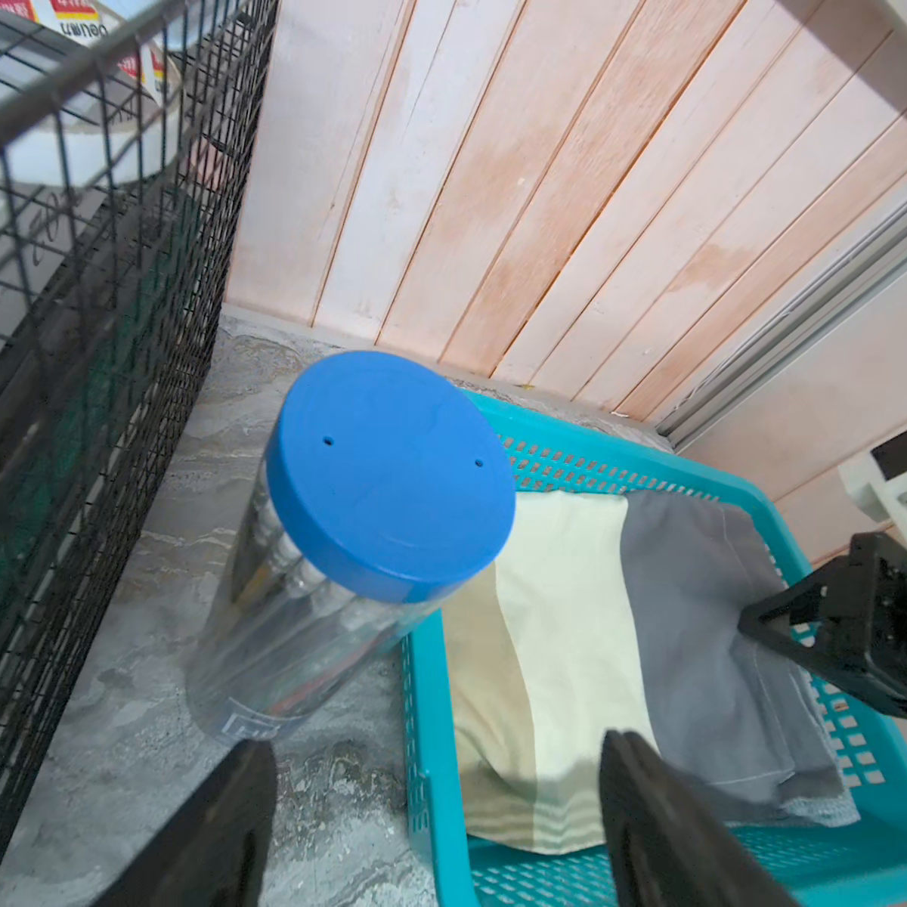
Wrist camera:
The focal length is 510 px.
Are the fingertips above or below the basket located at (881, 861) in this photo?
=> above
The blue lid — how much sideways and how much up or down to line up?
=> left 1.2 centimetres and up 2.5 centimetres
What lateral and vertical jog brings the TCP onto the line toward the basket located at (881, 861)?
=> right 25.0 centimetres and down 23.0 centimetres
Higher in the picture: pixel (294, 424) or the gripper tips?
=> pixel (294, 424)
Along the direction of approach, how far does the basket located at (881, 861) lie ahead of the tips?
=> about 9.7 centimetres
